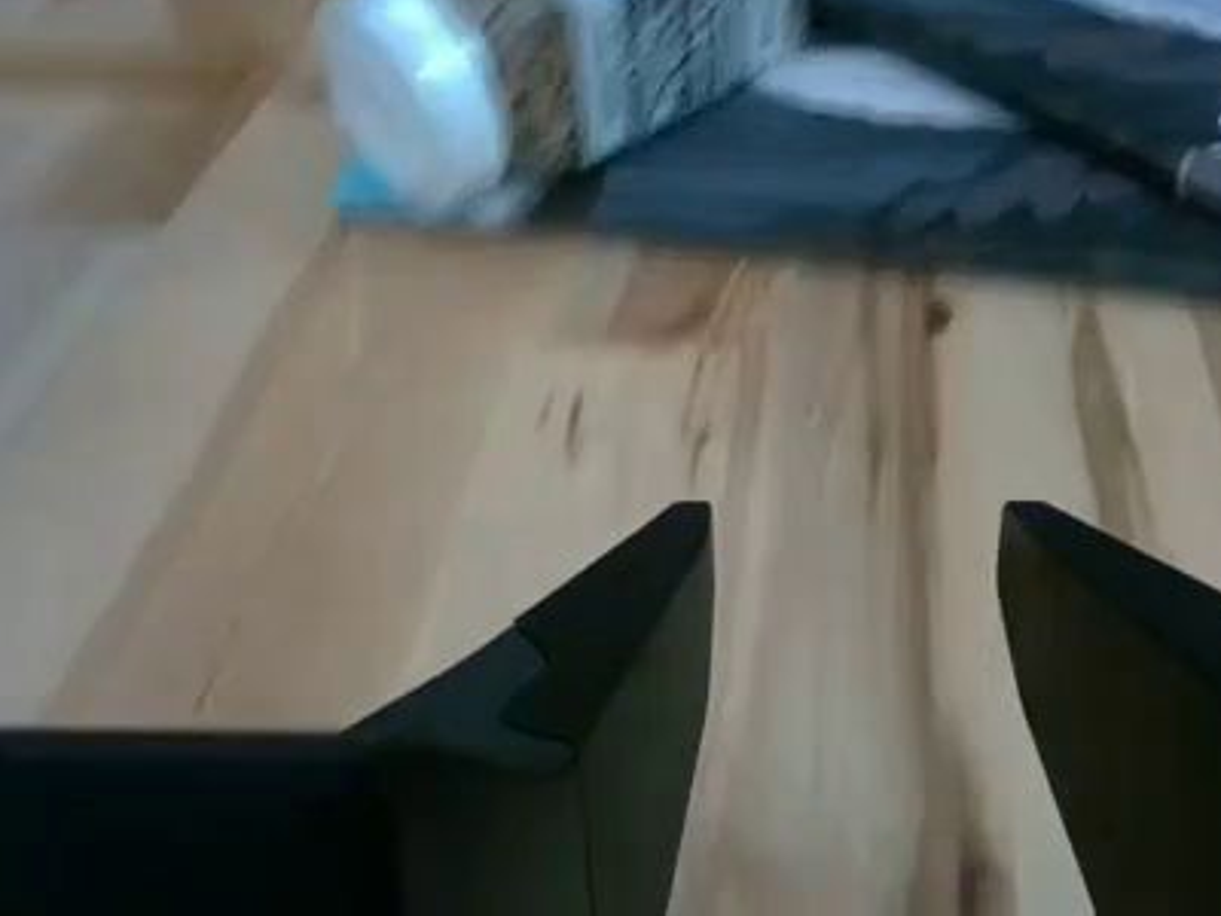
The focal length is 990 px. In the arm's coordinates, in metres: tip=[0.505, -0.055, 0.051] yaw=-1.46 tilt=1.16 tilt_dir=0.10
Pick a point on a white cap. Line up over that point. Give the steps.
White cap: pixel (407, 56)
Where the gripper would land: (807, 736)
Error right in the picture ≈ -0.070 m
Error up in the picture ≈ 0.101 m
Picture right, in the arm's axes = (cos(yaw), sin(yaw)) = (cos(-1.46), sin(-1.46)) = (0.111, -0.994)
Picture up, in the arm's axes = (-sin(yaw), cos(yaw)) = (0.994, 0.111)
Move = error right × picture right + error up × picture up = -0.070 × (0.111, -0.994) + 0.101 × (0.994, 0.111) = (0.093, 0.081) m
Target = tip + move = (0.505, -0.055) + (0.093, 0.081) = (0.598, 0.026) m
Length of the move = √(0.093² + 0.081²) = 0.123 m
Lined up to begin with (within 0.02 m)? 0.123 ≥ 0.02, so no
